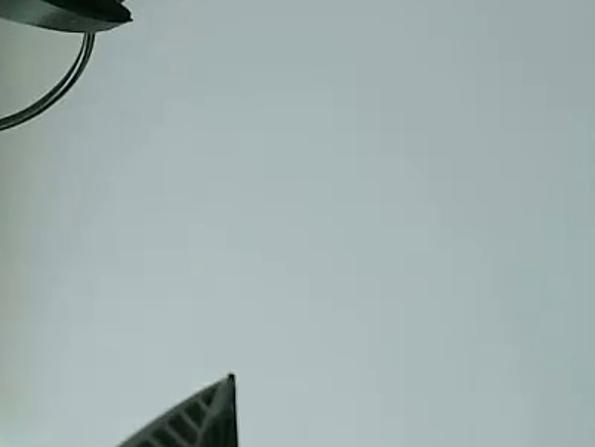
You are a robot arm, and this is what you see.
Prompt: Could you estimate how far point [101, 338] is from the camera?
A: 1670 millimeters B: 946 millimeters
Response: B

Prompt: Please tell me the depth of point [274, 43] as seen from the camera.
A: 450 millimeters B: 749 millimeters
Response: B

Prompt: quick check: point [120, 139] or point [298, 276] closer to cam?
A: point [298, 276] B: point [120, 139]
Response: A

